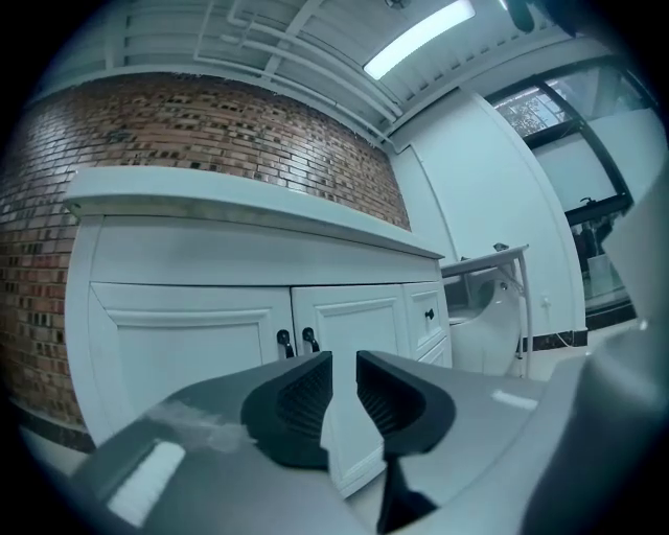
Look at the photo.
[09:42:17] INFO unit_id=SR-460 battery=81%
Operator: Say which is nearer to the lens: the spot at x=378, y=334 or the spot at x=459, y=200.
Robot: spot at x=378, y=334
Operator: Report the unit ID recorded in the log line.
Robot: SR-460
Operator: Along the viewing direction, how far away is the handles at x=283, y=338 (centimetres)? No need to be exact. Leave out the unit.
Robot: 20
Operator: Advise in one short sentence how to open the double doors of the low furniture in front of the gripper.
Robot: Grip one of the dark handles and pull its door gently outwards.
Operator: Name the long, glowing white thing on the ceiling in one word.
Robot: Light
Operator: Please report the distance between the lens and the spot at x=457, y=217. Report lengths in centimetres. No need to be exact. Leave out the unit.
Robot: 118
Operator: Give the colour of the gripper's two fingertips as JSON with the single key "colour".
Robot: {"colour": "black"}
